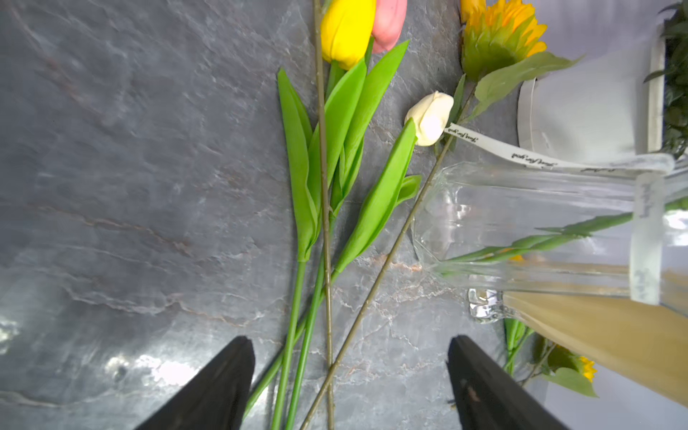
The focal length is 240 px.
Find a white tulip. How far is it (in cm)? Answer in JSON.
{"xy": [431, 111], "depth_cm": 19.9}
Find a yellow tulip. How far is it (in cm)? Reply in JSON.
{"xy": [349, 15], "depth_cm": 14.2}
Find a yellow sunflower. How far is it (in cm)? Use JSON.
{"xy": [502, 33], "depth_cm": 23.4}
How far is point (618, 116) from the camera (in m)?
0.298
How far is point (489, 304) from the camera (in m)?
0.321
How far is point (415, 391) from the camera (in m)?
0.249
